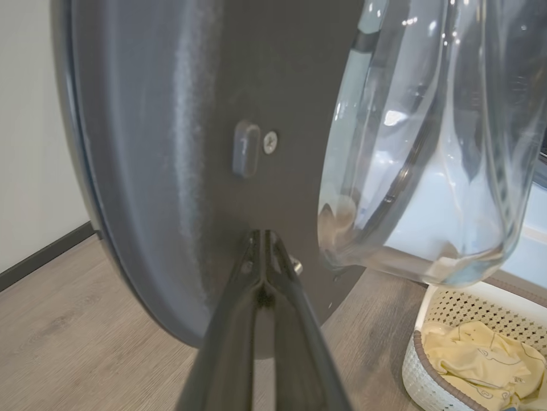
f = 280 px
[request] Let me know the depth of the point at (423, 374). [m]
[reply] ~0.400 meters
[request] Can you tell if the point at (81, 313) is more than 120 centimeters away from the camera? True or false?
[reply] false
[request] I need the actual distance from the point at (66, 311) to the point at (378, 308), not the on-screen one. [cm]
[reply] ~70.1 centimeters
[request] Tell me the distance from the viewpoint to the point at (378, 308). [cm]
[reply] ~61.8 centimeters
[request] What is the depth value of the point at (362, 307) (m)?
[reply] ~0.622 meters
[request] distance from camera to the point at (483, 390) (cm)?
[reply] ~43.2 centimeters
